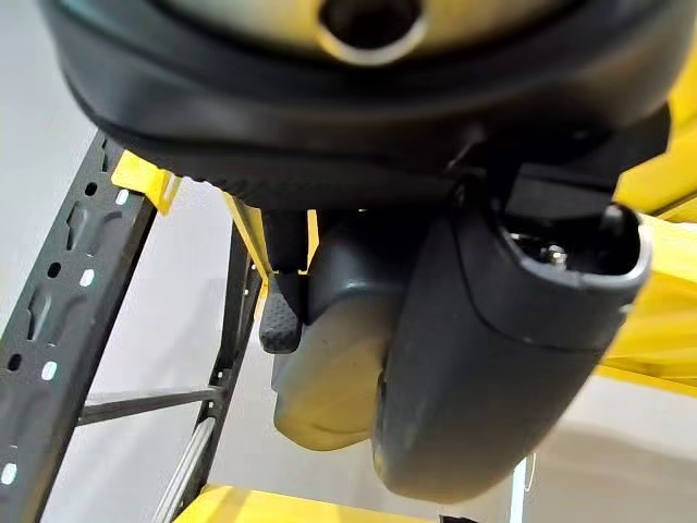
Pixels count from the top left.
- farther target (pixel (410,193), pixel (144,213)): pixel (144,213)
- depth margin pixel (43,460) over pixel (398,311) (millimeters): 110
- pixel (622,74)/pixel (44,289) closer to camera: pixel (622,74)
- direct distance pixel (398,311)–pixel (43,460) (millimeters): 251
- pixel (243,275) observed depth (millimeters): 589
